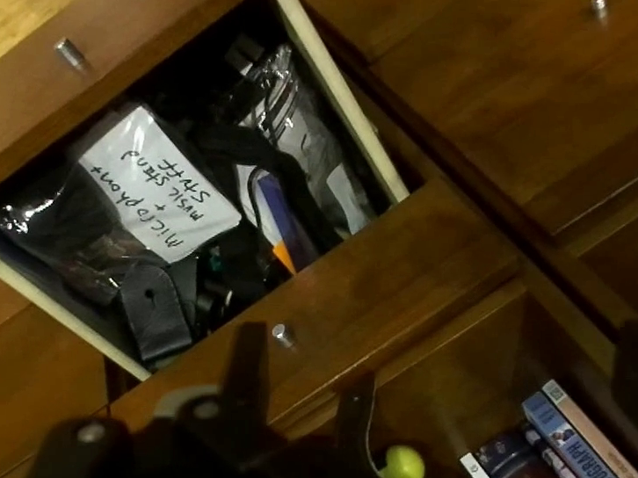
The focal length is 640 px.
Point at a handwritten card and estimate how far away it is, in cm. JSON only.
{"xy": [157, 185], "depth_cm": 49.6}
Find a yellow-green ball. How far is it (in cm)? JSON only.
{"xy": [403, 469], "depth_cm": 51.3}
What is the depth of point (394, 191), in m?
0.55
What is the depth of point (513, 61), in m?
0.58
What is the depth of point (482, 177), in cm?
51.8
